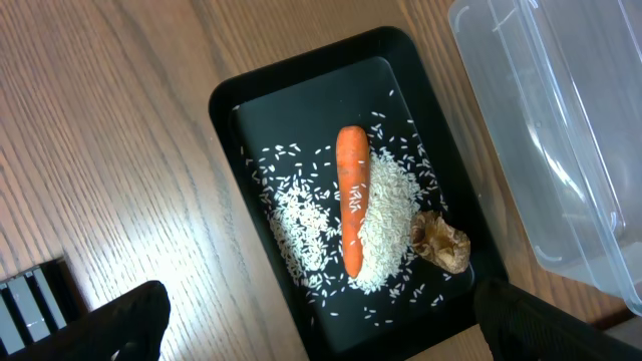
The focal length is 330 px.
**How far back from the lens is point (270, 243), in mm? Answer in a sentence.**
From the viewpoint of this photo, point (270, 243) is 299 mm away.

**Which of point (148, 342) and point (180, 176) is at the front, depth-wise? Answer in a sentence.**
In this photo, of point (148, 342) and point (180, 176), the one closer to the camera is point (148, 342).

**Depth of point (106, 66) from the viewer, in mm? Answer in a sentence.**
Point (106, 66) is at a depth of 293 mm.

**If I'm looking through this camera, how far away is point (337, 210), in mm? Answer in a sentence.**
From the viewpoint of this photo, point (337, 210) is 308 mm away.

